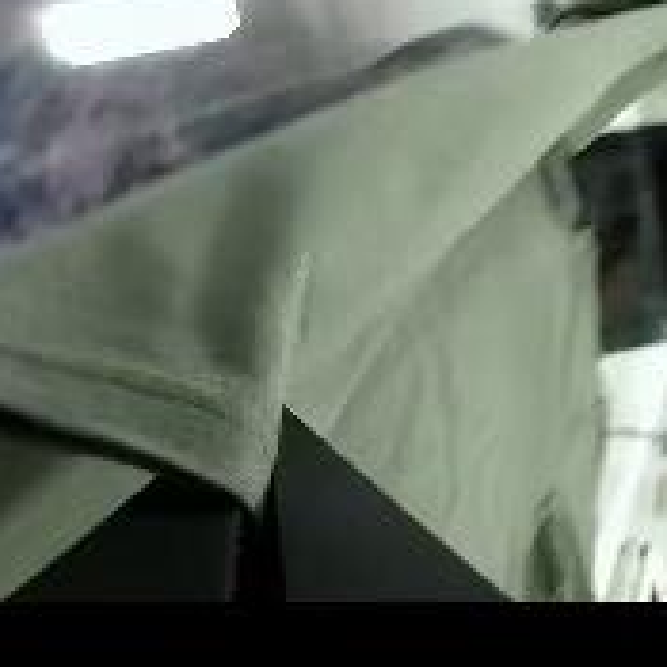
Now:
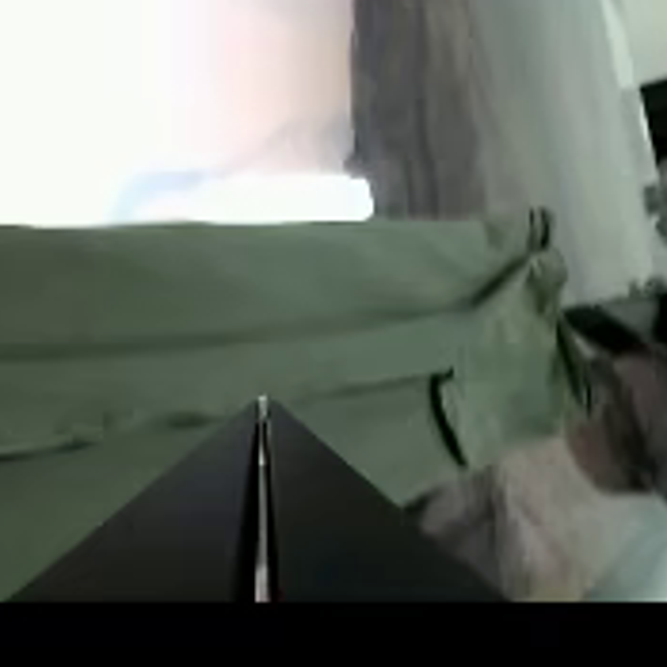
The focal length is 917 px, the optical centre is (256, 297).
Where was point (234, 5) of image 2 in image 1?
out of view
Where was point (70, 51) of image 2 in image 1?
out of view
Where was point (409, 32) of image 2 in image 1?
out of view
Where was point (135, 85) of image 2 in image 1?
out of view
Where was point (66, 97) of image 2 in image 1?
out of view
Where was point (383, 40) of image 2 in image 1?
out of view
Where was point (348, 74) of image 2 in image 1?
out of view
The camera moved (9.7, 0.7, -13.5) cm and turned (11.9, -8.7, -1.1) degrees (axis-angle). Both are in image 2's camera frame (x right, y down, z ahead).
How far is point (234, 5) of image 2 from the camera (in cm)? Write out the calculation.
In image 1: out of view, so can't triangulate
Depth: about 54.2 cm
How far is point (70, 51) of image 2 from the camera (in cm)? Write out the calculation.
In image 1: out of view, so can't triangulate
Depth: about 44.0 cm
